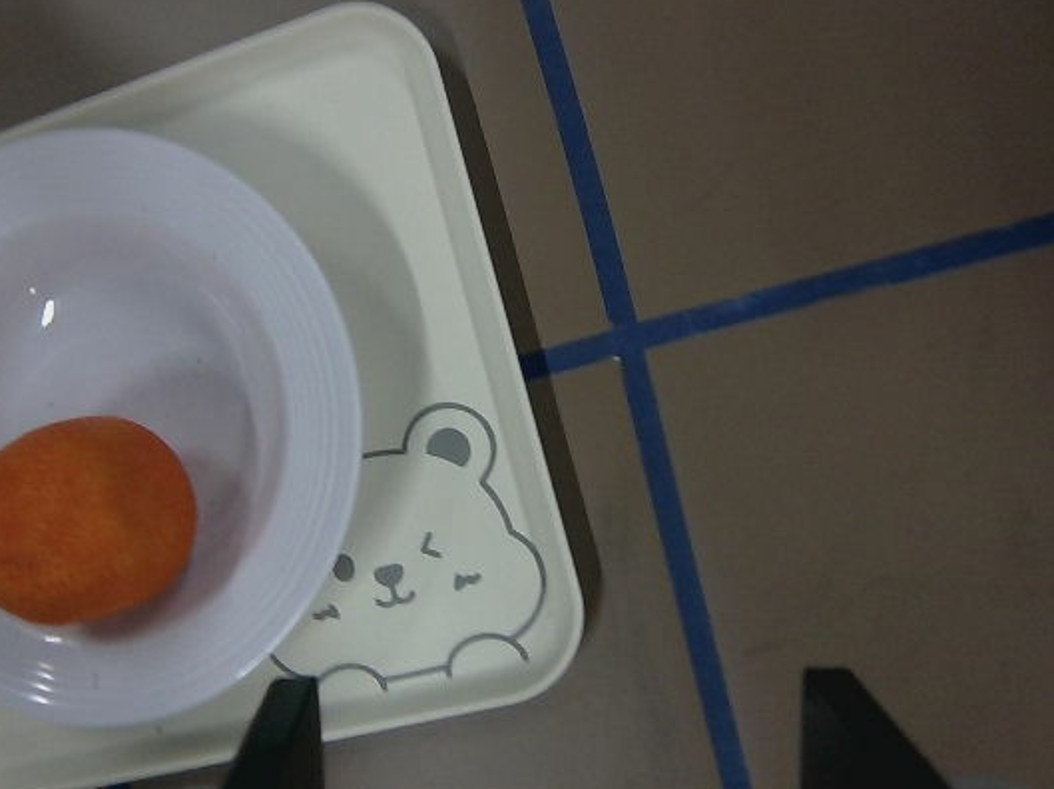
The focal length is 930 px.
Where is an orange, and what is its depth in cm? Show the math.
Location: (78, 515)
Edges: (45, 426), (108, 617)
Size in pixels = sqrt((108 - 45)^2 + (617 - 426)^2) = 201 px
Physical size ≈ 7.1 cm
Distance = focal length * physical size / size in pixels = 930 * 7.1 / 201 = 32.9 cm
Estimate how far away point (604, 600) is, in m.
0.33
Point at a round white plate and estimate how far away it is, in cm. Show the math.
Location: (82, 271)
Edges: (103, 130), (103, 724)
Size in pixels = 724 - 130 = 594 px
Physical size ≈ 22.1 cm
Distance = focal length * physical size / size in pixels = 930 * 22.1 / 594 = 34.6 cm
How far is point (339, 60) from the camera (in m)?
0.35
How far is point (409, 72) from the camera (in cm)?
34.2
